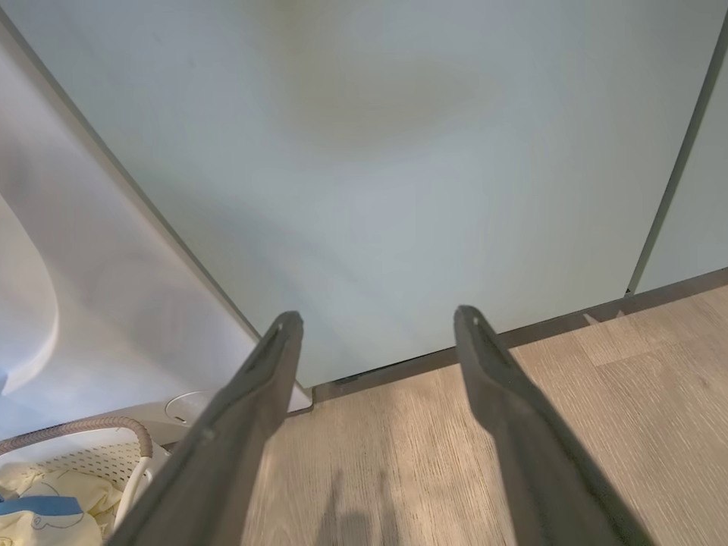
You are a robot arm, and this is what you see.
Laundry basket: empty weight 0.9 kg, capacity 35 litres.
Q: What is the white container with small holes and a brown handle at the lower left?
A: A laundry basket
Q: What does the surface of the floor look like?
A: It has a light brown wood-grain pattern.
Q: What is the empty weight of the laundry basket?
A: 0.9 kg
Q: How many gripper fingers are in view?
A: Two
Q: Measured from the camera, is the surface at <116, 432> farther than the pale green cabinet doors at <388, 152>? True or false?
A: true
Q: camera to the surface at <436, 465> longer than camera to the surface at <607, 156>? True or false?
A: true
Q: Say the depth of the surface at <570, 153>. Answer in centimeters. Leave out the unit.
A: 28.7
